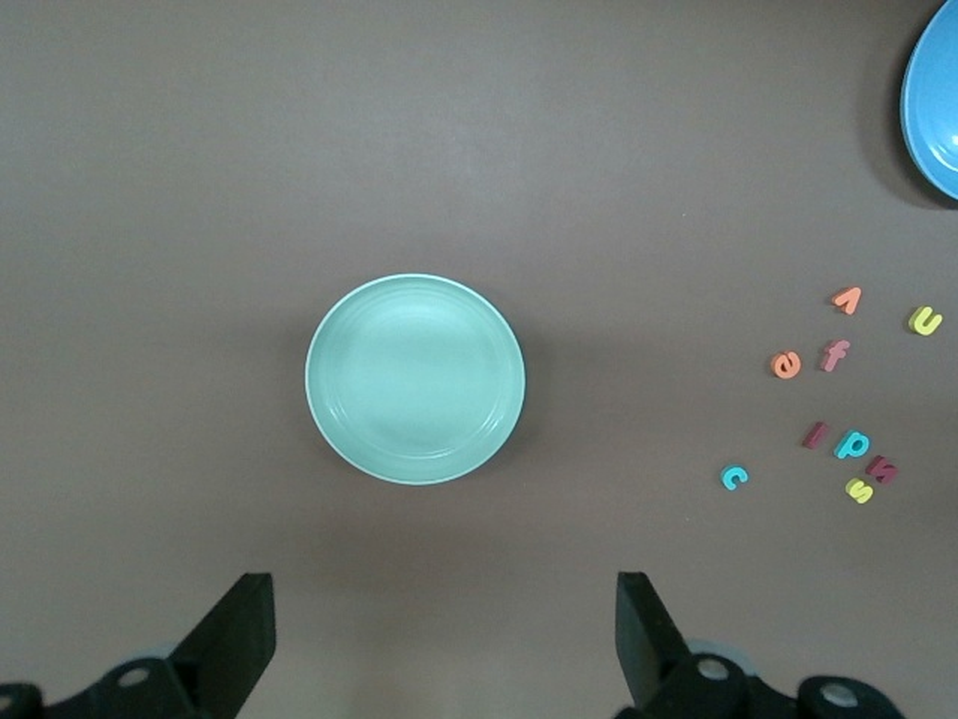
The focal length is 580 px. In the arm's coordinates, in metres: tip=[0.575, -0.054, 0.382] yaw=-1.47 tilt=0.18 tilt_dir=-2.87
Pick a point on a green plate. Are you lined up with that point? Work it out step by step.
Green plate: pixel (413, 376)
Where the gripper would land: (458, 325)
Offset right in the image ≈ -0.043 m
Offset up in the image ≈ -0.047 m
Image right, in the arm's axes = (cos(yaw), sin(yaw)) = (cos(-1.47), sin(-1.47)) = (0.101, -0.995)
Image up, in the arm's axes = (-sin(yaw), cos(yaw)) = (0.995, 0.101)
Move = offset right · image right + offset up · image up = -0.043 · (0.101, -0.995) + (-0.047) · (0.995, 0.101) = (-0.051, 0.038) m
Goal = tip + move = (0.575, -0.054) + (-0.051, 0.038) = (0.524, -0.016) m
Distance to move = √((-0.051)² + 0.038²) = 0.064 m
Lined up (within 0.02 m)? 0.064 ≥ 0.02, so no
